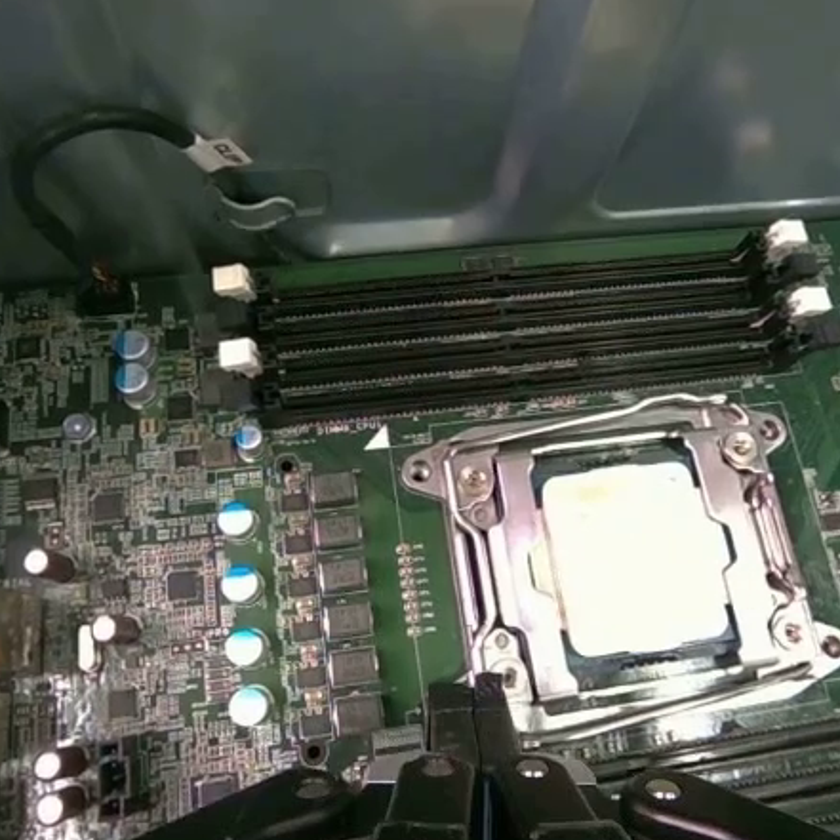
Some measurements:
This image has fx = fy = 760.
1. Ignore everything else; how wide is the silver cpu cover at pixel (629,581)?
8.4 cm
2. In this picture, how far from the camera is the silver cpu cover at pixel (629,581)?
17.7 cm
